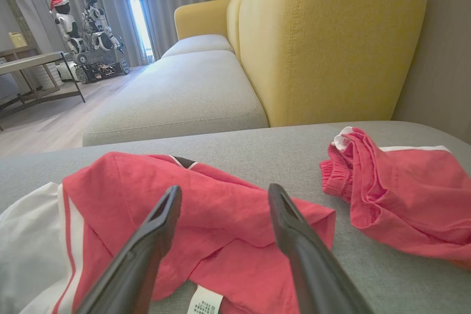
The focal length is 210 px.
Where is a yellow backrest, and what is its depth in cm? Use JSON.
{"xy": [327, 49], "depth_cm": 44.9}
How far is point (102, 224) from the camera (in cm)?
16.8
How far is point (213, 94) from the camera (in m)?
0.675
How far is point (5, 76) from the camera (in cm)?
209.9
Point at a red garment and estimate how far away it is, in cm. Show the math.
Pixel: (224, 255)
Opposite edges: (179, 286), (184, 159)
Span in the image = sqrt((184 - 179)^2 + (286 - 159)^2) = 127 px
True span ≈ 11.9 cm
Distance from the camera = focal length * true span / span in the image = 210 * 11.9 / 127 = 19.7 cm
